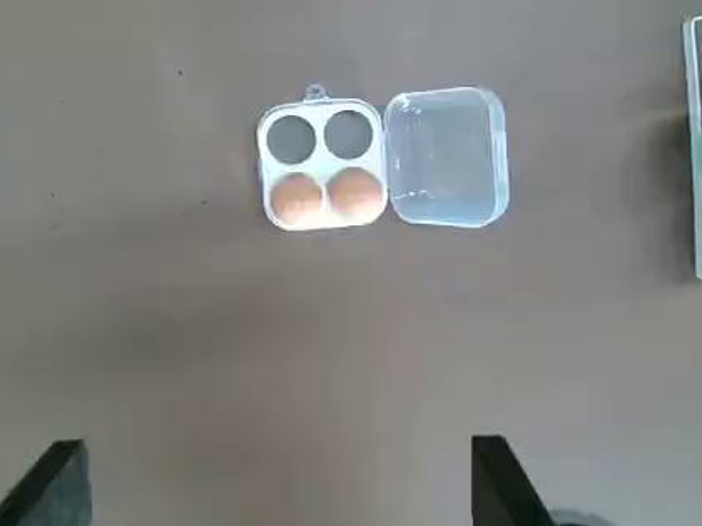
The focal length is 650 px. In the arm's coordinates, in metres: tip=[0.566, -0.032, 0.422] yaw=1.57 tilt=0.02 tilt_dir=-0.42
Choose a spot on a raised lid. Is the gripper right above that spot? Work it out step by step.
Raised lid: pixel (447, 159)
Going straight down, the gripper lands at: (316, 221)
Offset right in the picture ~ 0.104 m
Offset up in the picture ~ 0.048 m
Picture right, in the arm's axes = (cos(yaw), sin(yaw)) = (cos(1.57), sin(1.57)) = (0.001, 1.000)
Picture up, in the arm's axes = (-sin(yaw), cos(yaw)) = (-1.000, 0.001)
Move = offset right * picture right + offset up * picture up = 0.104 * (0.001, 1.000) + 0.048 * (-1.000, 0.001) = (-0.048, 0.104) m
Goal = tip + move = (0.566, -0.032) + (-0.048, 0.104) = (0.518, 0.072) m
Distance to move = sqrt((-0.048)**2 + 0.104**2) = 0.115 m
Lined up (within 0.02 m)? 0.115 >= 0.02, so no
